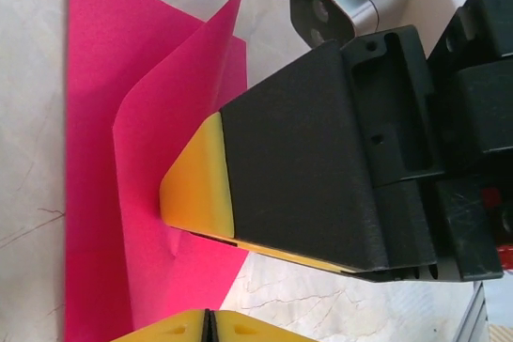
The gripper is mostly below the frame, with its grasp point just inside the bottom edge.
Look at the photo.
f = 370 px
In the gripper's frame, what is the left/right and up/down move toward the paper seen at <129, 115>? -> Left 0.028 m, up 0.039 m.
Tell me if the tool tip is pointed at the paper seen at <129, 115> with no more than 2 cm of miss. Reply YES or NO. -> NO
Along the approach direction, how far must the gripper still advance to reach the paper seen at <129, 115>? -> Roughly 0.060 m.
